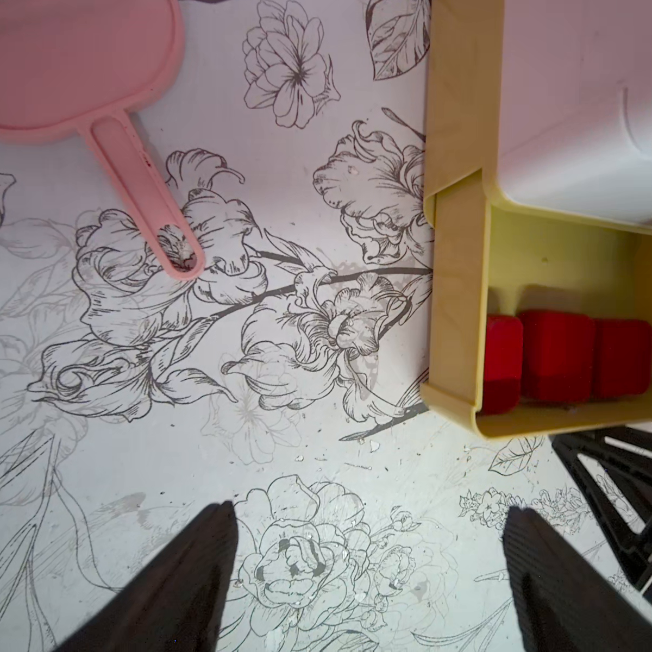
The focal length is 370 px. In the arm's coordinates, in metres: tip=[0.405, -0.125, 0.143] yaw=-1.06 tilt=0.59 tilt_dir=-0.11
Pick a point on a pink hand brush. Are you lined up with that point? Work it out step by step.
Pink hand brush: at (29, 71)
Going straight down, the gripper lands at: (293, 410)
Error right in the picture ≈ -0.120 m
Error up in the picture ≈ 0.156 m
Picture right, in the arm's axes = (cos(yaw), sin(yaw)) = (cos(-1.06), sin(-1.06)) = (0.489, -0.872)
Picture up, in the arm's axes = (-sin(yaw), cos(yaw)) = (0.872, 0.489)
Move = error right · picture right + error up · picture up = -0.120 · (0.489, -0.872) + 0.156 · (0.872, 0.489) = (0.077, 0.181) m
New position = tip + move = (0.405, -0.125) + (0.077, 0.181) = (0.482, 0.056) m
Distance to move = √(0.077² + 0.181²) = 0.197 m
Lined up (within 0.02 m)? 0.197 ≥ 0.02, so no
